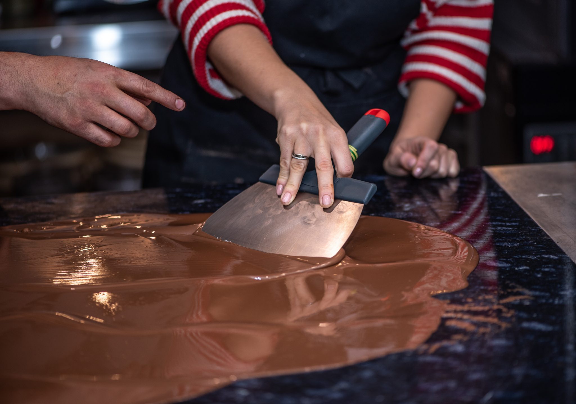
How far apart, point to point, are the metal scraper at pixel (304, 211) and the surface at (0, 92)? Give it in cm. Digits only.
38.3

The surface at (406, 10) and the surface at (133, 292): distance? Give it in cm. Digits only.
63.7

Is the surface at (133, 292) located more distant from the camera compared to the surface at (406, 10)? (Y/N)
N.

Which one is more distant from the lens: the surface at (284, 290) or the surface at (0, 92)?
surface at (0, 92)

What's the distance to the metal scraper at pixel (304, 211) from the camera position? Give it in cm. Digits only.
87.8

